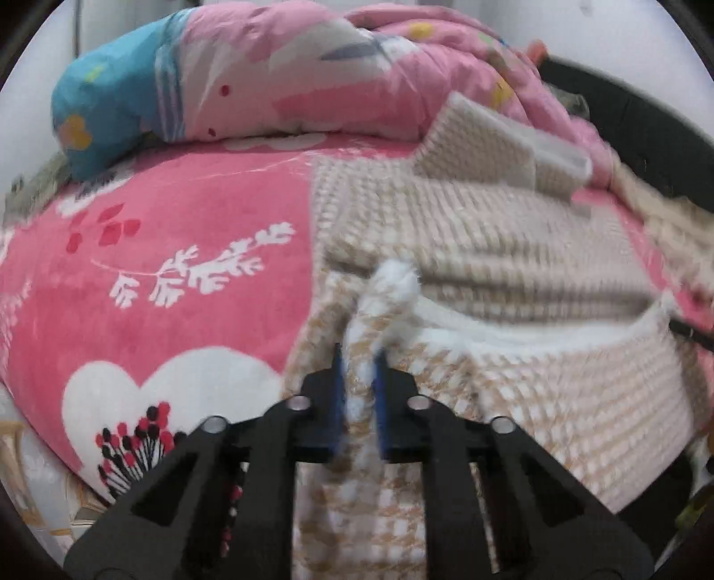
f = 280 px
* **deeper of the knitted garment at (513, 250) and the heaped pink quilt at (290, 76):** the heaped pink quilt
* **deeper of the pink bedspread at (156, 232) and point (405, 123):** point (405, 123)
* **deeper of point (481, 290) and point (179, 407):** point (481, 290)
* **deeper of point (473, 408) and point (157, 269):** point (157, 269)
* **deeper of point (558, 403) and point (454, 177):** point (454, 177)
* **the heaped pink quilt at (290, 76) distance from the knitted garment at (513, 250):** 383 mm
